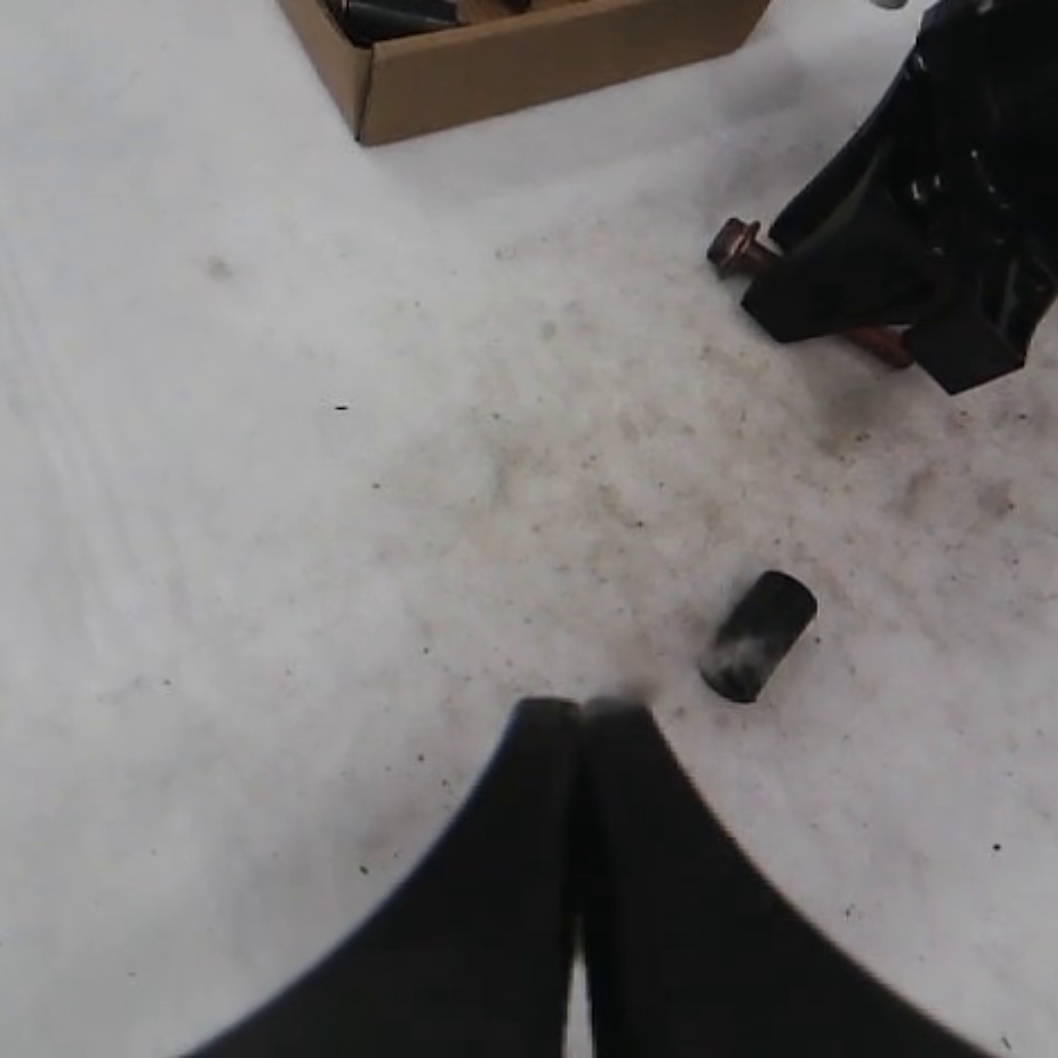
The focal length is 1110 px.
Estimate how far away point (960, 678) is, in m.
0.319
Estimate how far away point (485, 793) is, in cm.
9.4
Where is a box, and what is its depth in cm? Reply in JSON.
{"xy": [557, 55], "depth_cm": 35.1}
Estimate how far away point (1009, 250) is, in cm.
26.8
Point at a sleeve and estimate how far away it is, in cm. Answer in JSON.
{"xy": [759, 635], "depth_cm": 29.2}
